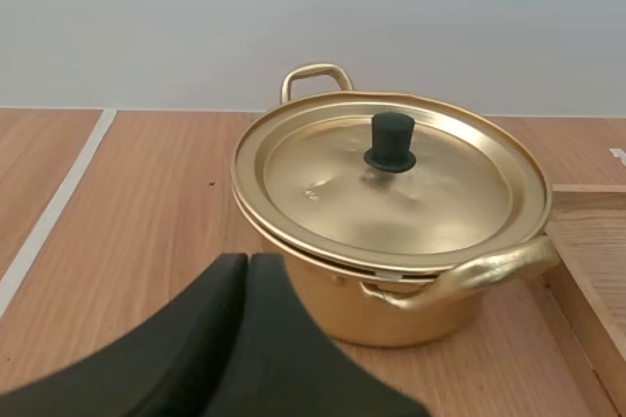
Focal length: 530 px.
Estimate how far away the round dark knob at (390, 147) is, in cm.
27.8
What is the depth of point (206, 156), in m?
0.427
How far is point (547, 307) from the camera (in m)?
0.300
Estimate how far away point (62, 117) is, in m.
0.473
